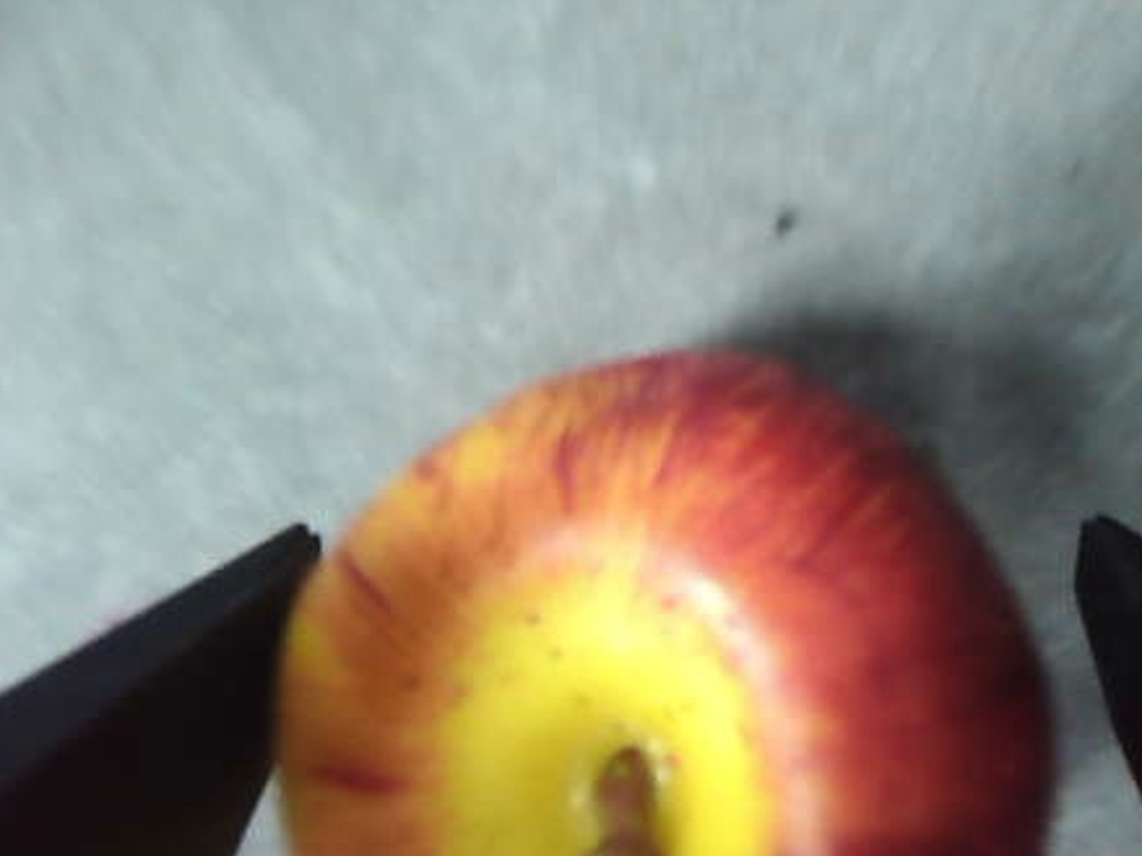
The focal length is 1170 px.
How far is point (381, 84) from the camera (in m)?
0.170
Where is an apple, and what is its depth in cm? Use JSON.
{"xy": [667, 643], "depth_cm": 9.3}
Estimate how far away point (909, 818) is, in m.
0.088
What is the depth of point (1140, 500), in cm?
14.8
